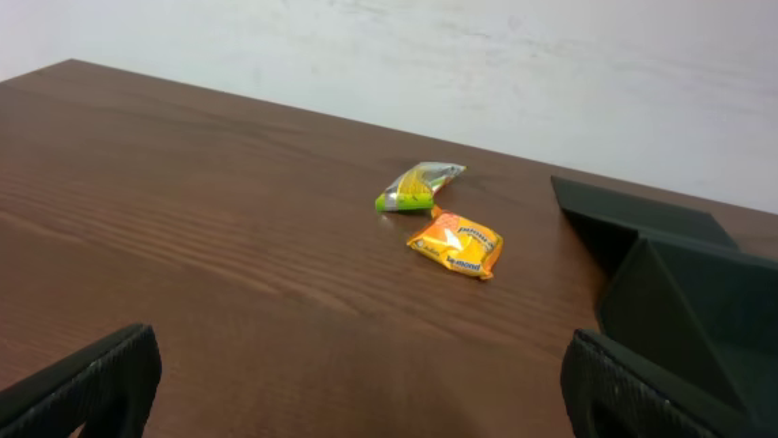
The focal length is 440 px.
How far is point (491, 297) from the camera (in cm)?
36.5
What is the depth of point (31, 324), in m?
0.277
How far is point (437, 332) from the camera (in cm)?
32.4
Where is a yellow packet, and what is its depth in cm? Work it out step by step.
Position in the image: (459, 242)
Edge pixels: (423, 229), (495, 260)
Size in the image = √((495 - 423)² + (260 - 229)²) = 78 px
True size ≈ 6.6 cm
Depth = focal length · true size / size in the image = 440 · 6.6 / 78 = 37.2 cm
